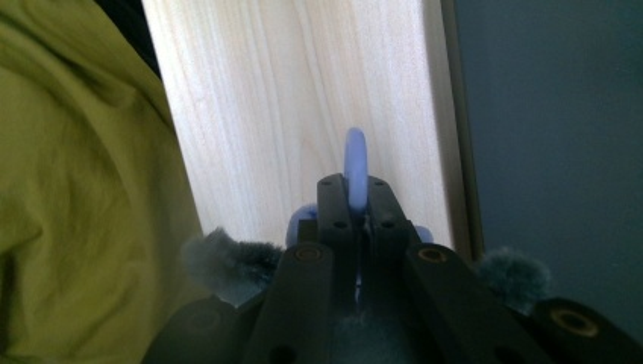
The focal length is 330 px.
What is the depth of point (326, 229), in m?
0.081
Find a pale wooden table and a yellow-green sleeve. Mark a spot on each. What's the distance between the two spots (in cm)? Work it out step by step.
Pale wooden table: pixel (304, 99), depth ≈ 16.9 cm
Yellow-green sleeve: pixel (82, 188), depth ≈ 22.9 cm
Gap across the image ≈ 16.5 cm
Depth gap = 22.9 - 16.9 = 6.0 cm
Total distance = √(gap across the image² + depth gap²) = √(16.5² + 6.0²) = 17.6 cm
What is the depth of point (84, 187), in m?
0.230
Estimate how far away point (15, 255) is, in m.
0.229
